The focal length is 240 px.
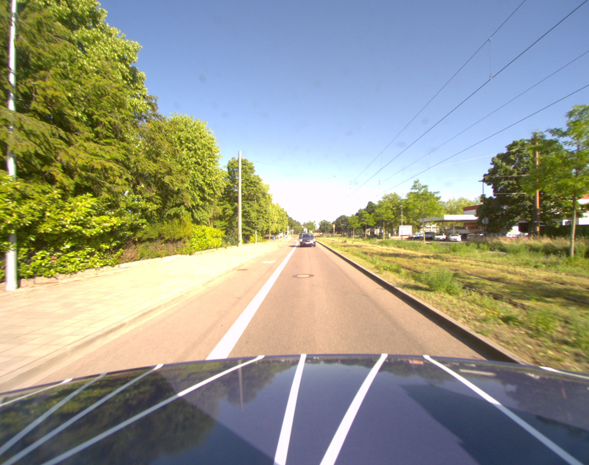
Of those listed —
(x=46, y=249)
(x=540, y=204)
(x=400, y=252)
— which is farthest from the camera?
(x=540, y=204)

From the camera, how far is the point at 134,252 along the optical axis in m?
10.9

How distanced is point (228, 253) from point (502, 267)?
17.3 m

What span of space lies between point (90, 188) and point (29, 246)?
2.66m

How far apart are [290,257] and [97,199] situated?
1061cm

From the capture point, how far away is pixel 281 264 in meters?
13.2

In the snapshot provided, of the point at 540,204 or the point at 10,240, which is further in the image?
the point at 540,204

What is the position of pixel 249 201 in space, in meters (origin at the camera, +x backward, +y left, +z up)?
(-30.51, 5.69, 3.86)

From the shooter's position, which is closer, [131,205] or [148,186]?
[131,205]

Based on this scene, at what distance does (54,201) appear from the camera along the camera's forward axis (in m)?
6.53

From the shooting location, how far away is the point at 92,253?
8.50 meters

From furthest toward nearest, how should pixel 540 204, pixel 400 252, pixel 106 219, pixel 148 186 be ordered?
pixel 540 204
pixel 400 252
pixel 148 186
pixel 106 219

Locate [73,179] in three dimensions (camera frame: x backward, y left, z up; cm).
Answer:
(-766, 676, 163)

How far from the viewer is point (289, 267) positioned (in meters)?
11.8

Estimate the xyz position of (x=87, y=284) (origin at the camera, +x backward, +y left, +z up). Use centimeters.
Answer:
(-761, 634, -160)

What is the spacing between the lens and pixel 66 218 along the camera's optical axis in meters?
6.95

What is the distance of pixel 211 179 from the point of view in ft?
68.5

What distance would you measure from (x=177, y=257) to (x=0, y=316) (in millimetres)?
9514

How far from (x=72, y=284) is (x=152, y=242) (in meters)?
4.65

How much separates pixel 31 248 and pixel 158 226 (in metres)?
5.31

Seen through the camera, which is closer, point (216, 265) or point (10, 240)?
point (10, 240)

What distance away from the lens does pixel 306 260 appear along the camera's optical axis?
14632 mm

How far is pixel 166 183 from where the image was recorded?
11.4 meters
